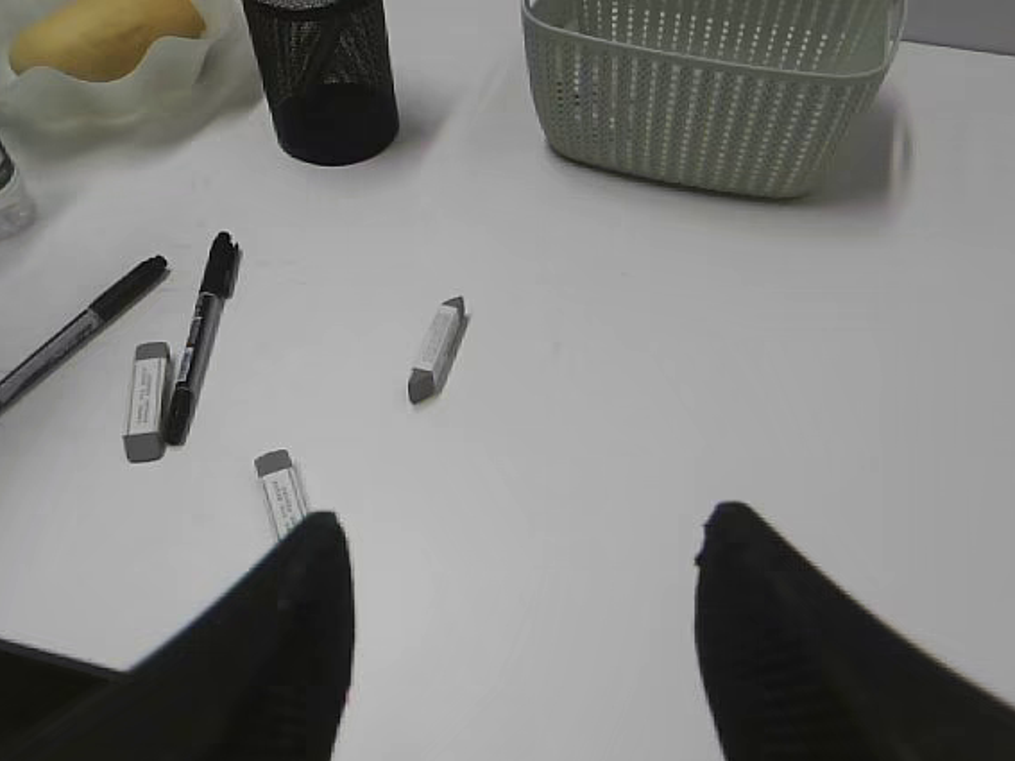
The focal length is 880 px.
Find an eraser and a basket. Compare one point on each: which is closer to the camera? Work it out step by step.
Eraser: at (144, 437), depth ≈ 38.6 cm
Basket: at (724, 95), depth ≈ 45.3 cm
Compare the depths: 38.6 < 45.3
Answer: eraser
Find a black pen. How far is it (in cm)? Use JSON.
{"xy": [219, 280], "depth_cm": 45.0}
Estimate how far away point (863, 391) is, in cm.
41.7
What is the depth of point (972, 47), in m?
0.616
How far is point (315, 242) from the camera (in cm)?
47.8
